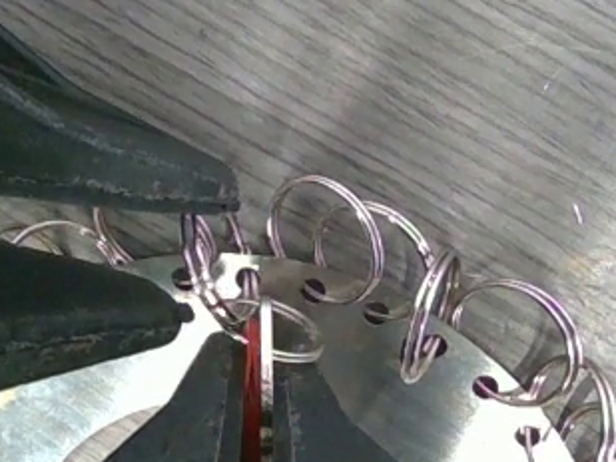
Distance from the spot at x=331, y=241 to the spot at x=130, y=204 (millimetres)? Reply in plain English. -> A string stretched from the spot at x=130, y=204 to the spot at x=331, y=241 would measure 45 millimetres.
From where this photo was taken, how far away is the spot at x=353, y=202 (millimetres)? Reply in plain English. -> The depth of the spot at x=353, y=202 is 146 millimetres.
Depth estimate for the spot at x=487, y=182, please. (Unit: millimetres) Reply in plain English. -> The distance between the lens and the spot at x=487, y=182 is 142 millimetres.
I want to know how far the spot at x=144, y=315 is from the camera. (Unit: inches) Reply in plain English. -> The camera sees the spot at x=144, y=315 at a depth of 5.0 inches.
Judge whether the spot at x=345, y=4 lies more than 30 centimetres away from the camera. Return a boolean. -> false
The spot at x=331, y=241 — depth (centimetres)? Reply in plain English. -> The camera sees the spot at x=331, y=241 at a depth of 14.8 centimetres.
